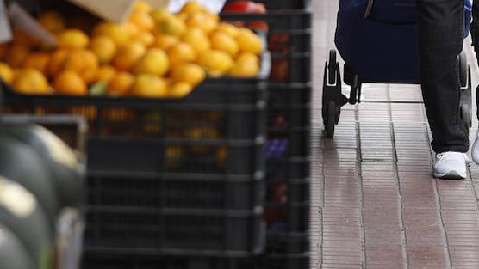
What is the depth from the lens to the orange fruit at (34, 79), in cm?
744.1
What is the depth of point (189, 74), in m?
7.512
